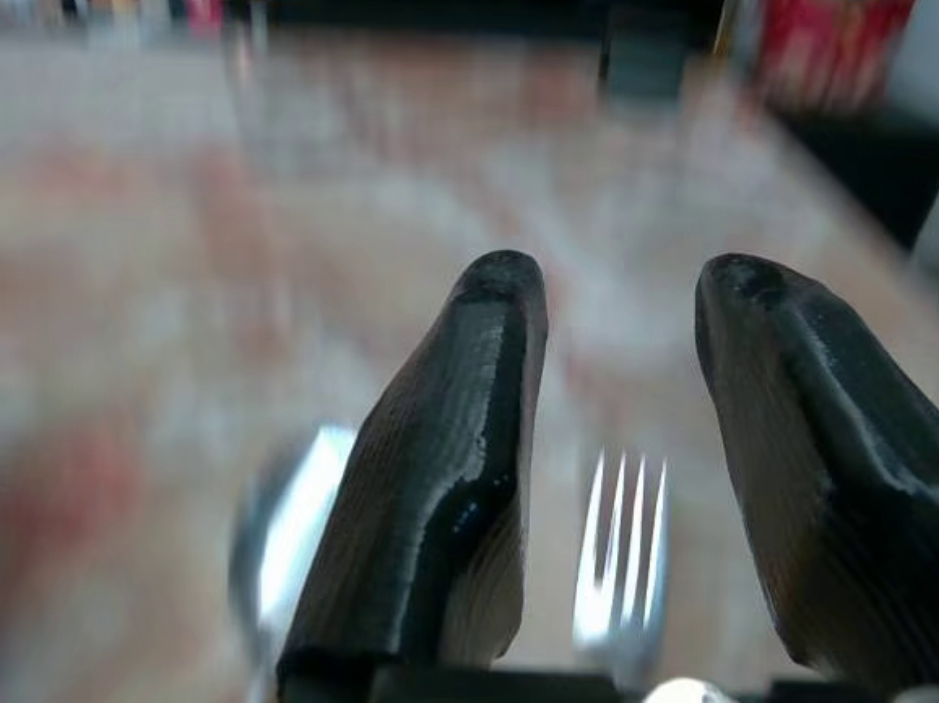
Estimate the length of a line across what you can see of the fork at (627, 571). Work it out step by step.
True span ≈ 2.4 cm
Edges: (579, 565), (666, 576)
Apparent span = √((666 − 579)² + (576 − 565)²) = 88 px
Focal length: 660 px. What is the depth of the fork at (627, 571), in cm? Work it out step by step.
Depth = focal length × true span ÷ apparent span = 660 × 2.4 ÷ 88 = 18.0 cm
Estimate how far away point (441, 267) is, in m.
0.308
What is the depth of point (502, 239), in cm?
33.2
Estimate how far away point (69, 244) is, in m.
0.307
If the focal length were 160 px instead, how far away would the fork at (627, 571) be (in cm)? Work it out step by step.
Depth = focal length × true span ÷ apparent span = 160 × 2.4 ÷ 88 = 4.4 cm
